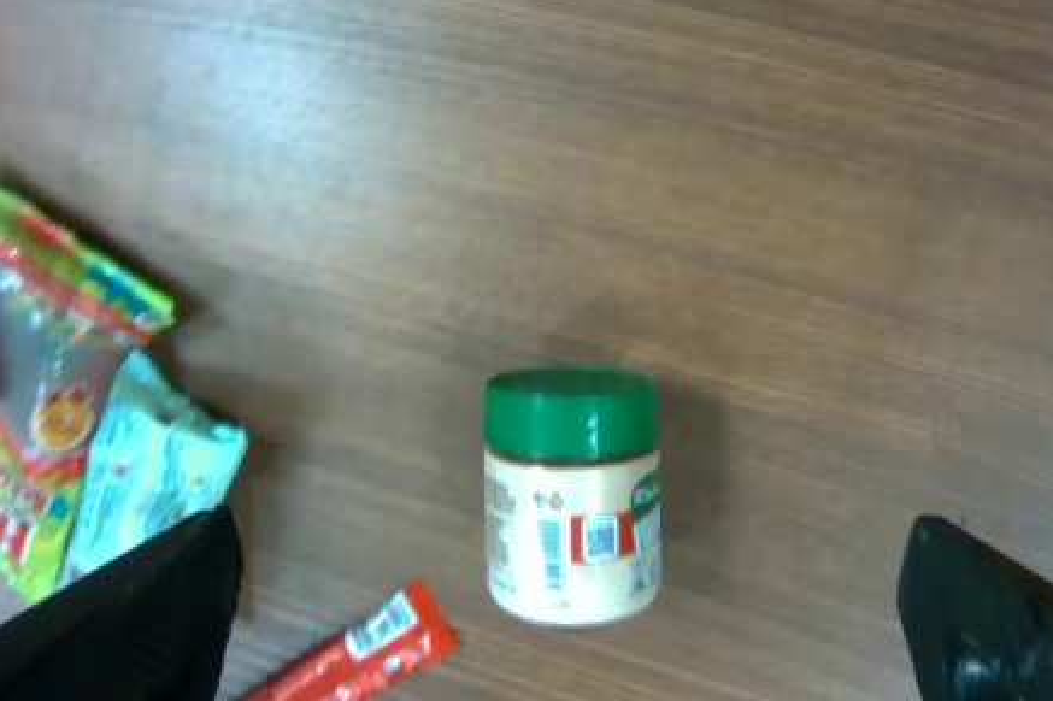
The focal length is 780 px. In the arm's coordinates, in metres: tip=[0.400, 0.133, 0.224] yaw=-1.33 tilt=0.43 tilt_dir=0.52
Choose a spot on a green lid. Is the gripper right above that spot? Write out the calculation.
Green lid: pixel (567, 413)
Where the gripper would land: (641, 342)
Offset right in the image ≈ -0.023 m
Offset up in the image ≈ -0.018 m
Image right, in the arm's axes = (cos(yaw), sin(yaw)) = (cos(-1.33), sin(-1.33)) = (0.238, -0.971)
Image up, in the arm's axes = (-sin(yaw), cos(yaw)) = (0.971, 0.238)
Move = offset right × image right + offset up × image up = -0.023 × (0.238, -0.971) + (-0.018) × (0.971, 0.238) = (-0.023, 0.018) m
New position = tip + move = (0.400, 0.133) + (-0.023, 0.018) = (0.377, 0.151) m
Length of the move = √((-0.023)² + 0.018²) = 0.029 m
Lined up (within 0.02 m)? 0.029 ≥ 0.02, so no
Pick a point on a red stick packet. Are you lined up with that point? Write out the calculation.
Red stick packet: pixel (401, 639)
Where the gripper would land: (641, 342)
Offset right in the image ≈ -0.105 m
Offset up in the image ≈ -0.135 m
Image right, in the arm's axes = (cos(yaw), sin(yaw)) = (cos(-1.33), sin(-1.33)) = (0.238, -0.971)
Image up, in the arm's axes = (-sin(yaw), cos(yaw)) = (0.971, 0.238)
Move = offset right × image right + offset up × image up = -0.105 × (0.238, -0.971) + (-0.135) × (0.971, 0.238) = (-0.156, 0.070) m
New position = tip + move = (0.400, 0.133) + (-0.156, 0.070) = (0.244, 0.203) m
Length of the move = √((-0.156)² + 0.070²) = 0.171 m
Lined up (within 0.02 m)? 0.171 ≥ 0.02, so no
